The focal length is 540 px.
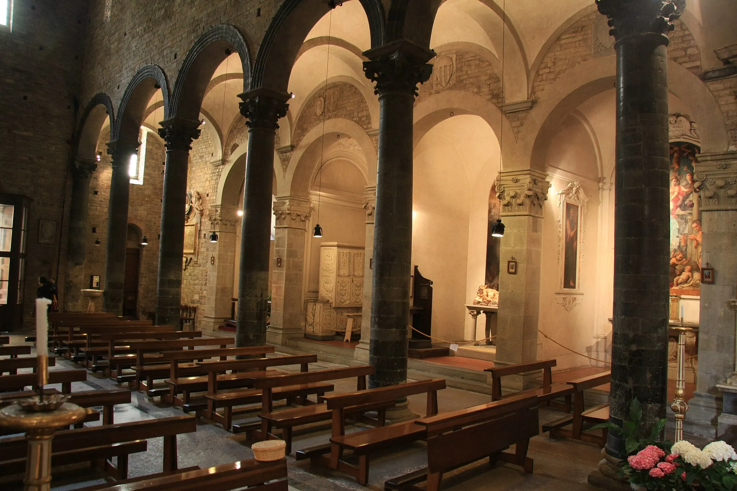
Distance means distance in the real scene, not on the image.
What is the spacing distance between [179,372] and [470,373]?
17.3ft

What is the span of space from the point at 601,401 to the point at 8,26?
19571 mm

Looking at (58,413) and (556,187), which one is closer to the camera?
(58,413)

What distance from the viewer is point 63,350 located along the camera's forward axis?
37.4 feet

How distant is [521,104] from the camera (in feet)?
33.3

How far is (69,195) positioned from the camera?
1819 centimetres

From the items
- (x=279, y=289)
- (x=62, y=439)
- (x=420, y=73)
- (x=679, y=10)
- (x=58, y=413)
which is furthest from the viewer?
(x=279, y=289)

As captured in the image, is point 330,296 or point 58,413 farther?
point 330,296

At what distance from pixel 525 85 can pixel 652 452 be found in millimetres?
7745

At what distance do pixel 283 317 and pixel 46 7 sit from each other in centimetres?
1304

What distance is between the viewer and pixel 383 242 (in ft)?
22.6

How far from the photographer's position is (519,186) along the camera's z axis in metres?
10.2

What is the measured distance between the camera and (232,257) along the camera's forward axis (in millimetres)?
17703

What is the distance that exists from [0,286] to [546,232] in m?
14.9

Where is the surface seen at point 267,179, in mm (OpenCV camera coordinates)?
(-1836, -1200, 9852)

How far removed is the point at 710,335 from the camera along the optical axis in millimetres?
7617

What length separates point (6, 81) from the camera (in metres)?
16.8

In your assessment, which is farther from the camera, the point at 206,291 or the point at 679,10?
the point at 206,291

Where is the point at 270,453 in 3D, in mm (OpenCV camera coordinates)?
(-501, 1063, 2777)

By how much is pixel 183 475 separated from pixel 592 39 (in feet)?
31.1

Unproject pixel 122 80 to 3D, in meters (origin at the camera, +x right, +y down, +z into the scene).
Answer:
(-7.13, -4.80, 15.77)

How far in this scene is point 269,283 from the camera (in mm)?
18672

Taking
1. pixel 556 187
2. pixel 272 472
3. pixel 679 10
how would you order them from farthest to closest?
pixel 556 187, pixel 679 10, pixel 272 472
